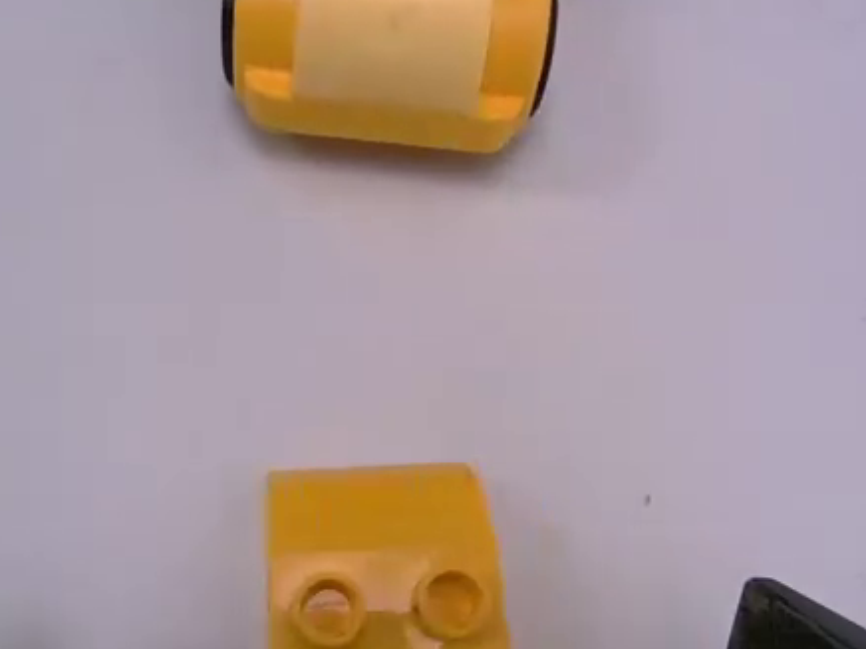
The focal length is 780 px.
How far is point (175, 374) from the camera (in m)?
0.137
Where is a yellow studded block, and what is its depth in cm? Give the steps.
Position in the image: (390, 642)
Edges: (270, 646), (507, 636)
Size in pixels = √((507 − 270)² + (646 − 636)²) = 237 px
Real size ≈ 3.0 cm
Depth = focal length × real size / size in pixels = 780 × 3.0 / 237 = 9.9 cm
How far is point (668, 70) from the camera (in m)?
0.174
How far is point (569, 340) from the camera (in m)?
0.145
